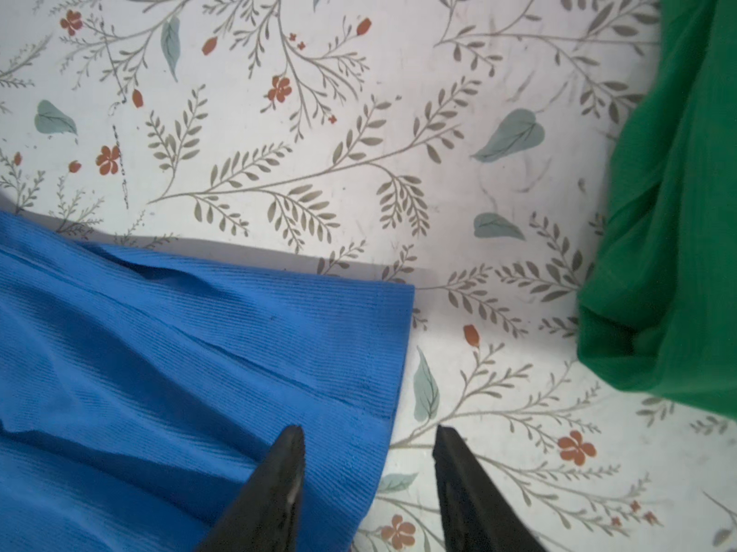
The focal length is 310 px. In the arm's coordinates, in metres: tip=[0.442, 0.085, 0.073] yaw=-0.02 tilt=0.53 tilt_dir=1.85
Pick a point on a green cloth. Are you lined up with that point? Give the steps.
Green cloth: at (696, 300)
Going straight down, the gripper lands at: (385, 386)
Gap right in the picture ≈ 0.102 m
Gap up in the picture ≈ 0.041 m
Picture right, in the arm's axes = (cos(yaw), sin(yaw)) = (cos(-0.02), sin(-0.02)) = (1.000, -0.020)
Picture up, in the arm's axes = (-sin(yaw), cos(yaw)) = (0.020, 1.000)
Move = gap right × picture right + gap up × picture up = 0.102 × (1.000, -0.020) + 0.041 × (0.020, 1.000) = (0.103, 0.039) m
Goal = tip + move = (0.442, 0.085) + (0.103, 0.039) = (0.545, 0.124) m
Length of the move = √(0.103² + 0.039²) = 0.110 m
Lined up (within 0.02 m)? 0.110 ≥ 0.02, so no
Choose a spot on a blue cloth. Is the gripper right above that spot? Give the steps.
Blue cloth: at (125, 370)
Going straight down, the gripper lands at: (385, 386)
Gap right in the picture ≈ -0.140 m
Gap up in the picture ≈ 0.002 m
Picture right, in the arm's axes = (cos(yaw), sin(yaw)) = (cos(-0.02), sin(-0.02)) = (1.000, -0.020)
Picture up, in the arm's axes = (-sin(yaw), cos(yaw)) = (0.020, 1.000)
Move = gap right × picture right + gap up × picture up = -0.140 × (1.000, -0.020) + 0.002 × (0.020, 1.000) = (-0.140, 0.005) m
Goal = tip + move = (0.442, 0.085) + (-0.140, 0.005) = (0.302, 0.090) m
Length of the move = √((-0.140)² + 0.005²) = 0.140 m
Lined up (within 0.02 m)? 0.140 ≥ 0.02, so no
